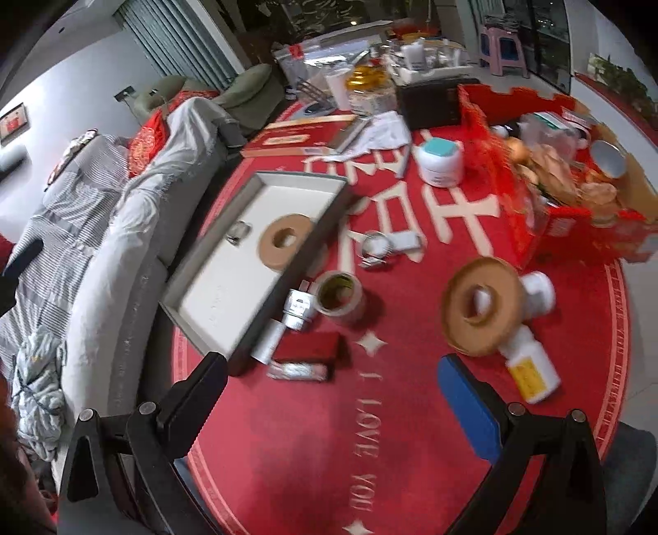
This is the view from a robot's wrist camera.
the spot at (x=275, y=364) distance from lens - 251 millimeters
tape roll (x, y) - (x=339, y=294)
closest to lens, the red box seen at (x=296, y=136) or the spot at (x=364, y=422) - the spot at (x=364, y=422)
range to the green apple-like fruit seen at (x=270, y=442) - not visible
red tablecloth position in the image - (x=411, y=432)
